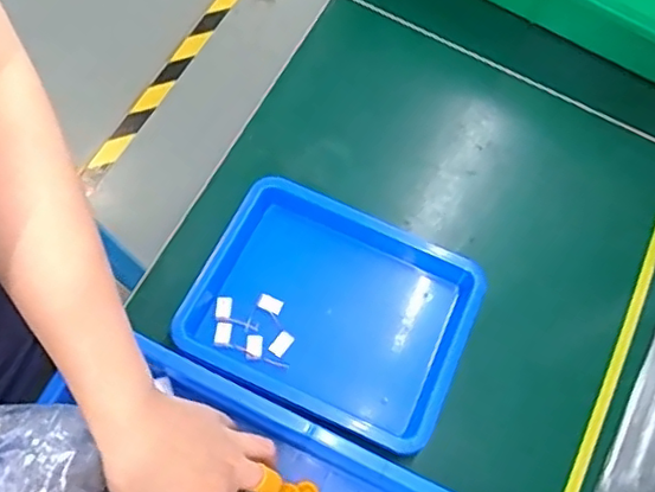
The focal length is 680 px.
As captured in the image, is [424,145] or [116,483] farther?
[424,145]

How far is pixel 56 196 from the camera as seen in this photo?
358 mm

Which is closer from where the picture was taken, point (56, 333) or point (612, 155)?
point (56, 333)

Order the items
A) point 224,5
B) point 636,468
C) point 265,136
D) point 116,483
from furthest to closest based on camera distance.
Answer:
1. point 224,5
2. point 265,136
3. point 636,468
4. point 116,483

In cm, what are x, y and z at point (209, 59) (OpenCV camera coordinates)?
(-29.0, -45.5, 167.0)

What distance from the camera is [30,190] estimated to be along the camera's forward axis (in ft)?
1.14

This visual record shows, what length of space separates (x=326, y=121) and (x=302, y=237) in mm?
136

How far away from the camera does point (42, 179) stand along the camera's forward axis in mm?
352

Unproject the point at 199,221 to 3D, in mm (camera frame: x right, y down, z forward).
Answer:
(-116, -22, 617)

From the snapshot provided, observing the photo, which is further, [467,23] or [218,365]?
[467,23]

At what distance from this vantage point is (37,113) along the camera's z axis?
35.2 centimetres

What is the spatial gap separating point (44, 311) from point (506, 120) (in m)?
0.49

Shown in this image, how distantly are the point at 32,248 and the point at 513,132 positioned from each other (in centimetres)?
48.5

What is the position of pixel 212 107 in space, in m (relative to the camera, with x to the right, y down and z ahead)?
(-0.288, -0.347, 1.709)

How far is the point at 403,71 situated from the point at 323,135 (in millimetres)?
120

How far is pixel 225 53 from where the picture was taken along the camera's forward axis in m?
1.67

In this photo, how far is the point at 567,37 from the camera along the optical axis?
0.71 m

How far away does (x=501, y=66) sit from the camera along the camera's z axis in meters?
0.70

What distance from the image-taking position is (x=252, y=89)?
1.70 meters

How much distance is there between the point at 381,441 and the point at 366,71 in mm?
379

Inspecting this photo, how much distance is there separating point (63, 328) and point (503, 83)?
1.680 ft

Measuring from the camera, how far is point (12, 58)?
0.34 meters

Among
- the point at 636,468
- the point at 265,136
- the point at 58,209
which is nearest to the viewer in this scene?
the point at 58,209
